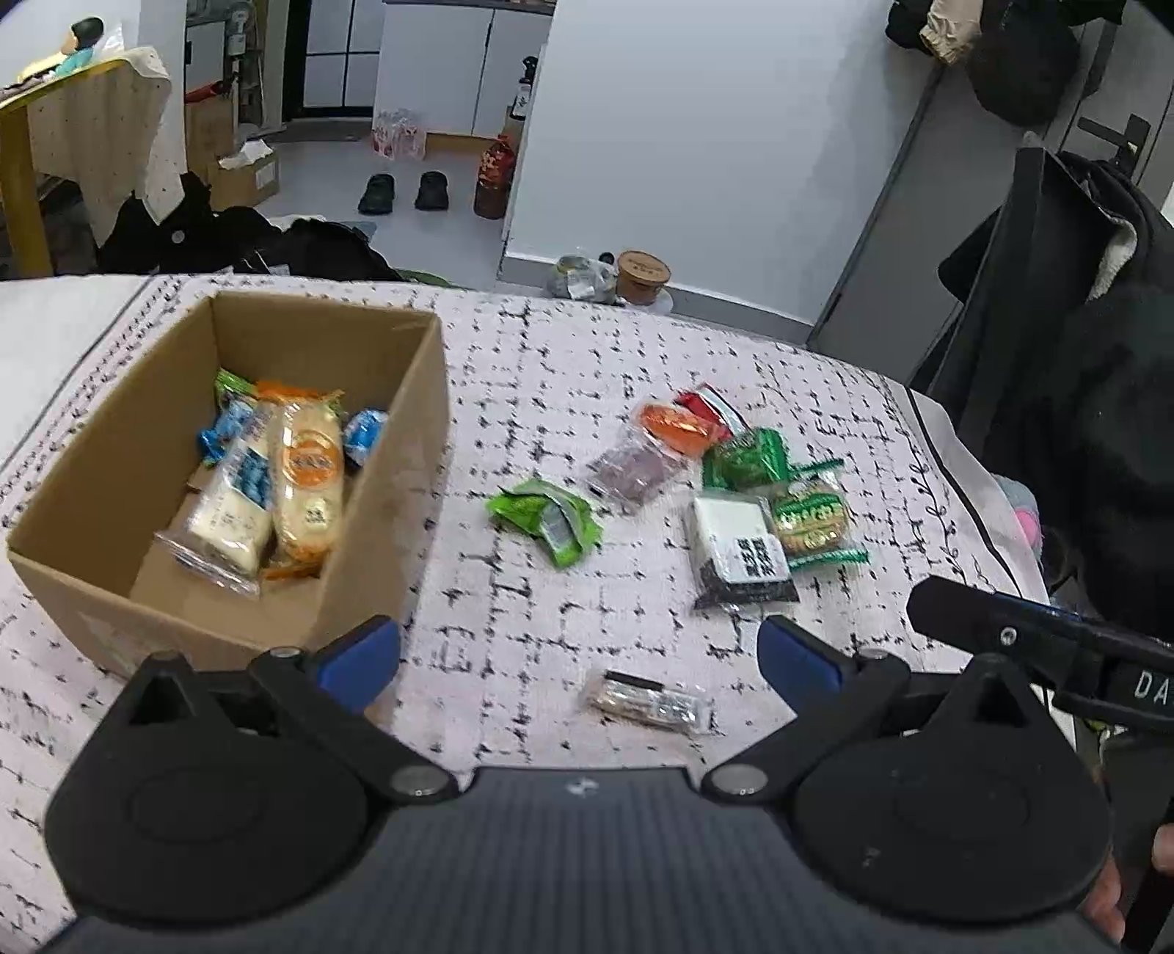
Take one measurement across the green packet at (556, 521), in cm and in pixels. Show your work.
Real size ≈ 5.3 cm
Edges: (513, 487), (588, 547)
Size in pixels = √((588 - 513)² + (547 - 487)²) = 96 px
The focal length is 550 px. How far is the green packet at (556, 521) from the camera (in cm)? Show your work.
Distance = focal length · real size / size in pixels = 550 · 5.3 / 96 = 30.4 cm
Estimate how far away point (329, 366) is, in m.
0.292
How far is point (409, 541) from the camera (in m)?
0.255
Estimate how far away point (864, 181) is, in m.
1.126
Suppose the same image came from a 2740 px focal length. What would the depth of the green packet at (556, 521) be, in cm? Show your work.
Distance = focal length · real size / size in pixels = 2740 · 5.3 / 96 = 151.3 cm
